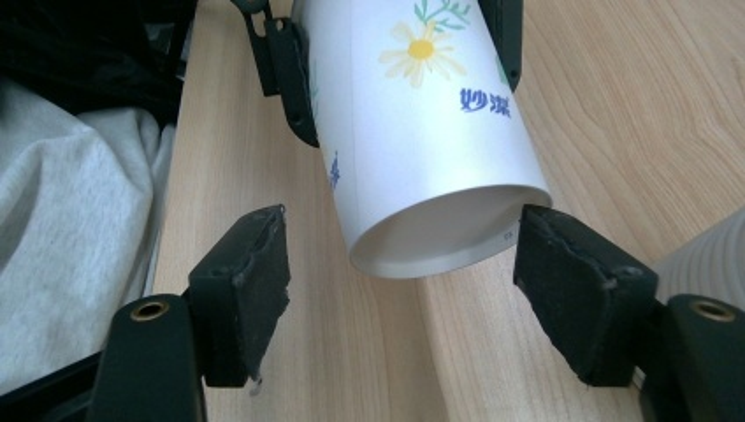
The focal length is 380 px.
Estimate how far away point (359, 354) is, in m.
0.172
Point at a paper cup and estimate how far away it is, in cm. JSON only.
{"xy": [436, 176], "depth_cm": 8.8}
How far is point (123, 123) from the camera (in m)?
0.261
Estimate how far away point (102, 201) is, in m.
0.200
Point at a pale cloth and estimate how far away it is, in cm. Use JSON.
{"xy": [83, 162], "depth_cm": 20.8}
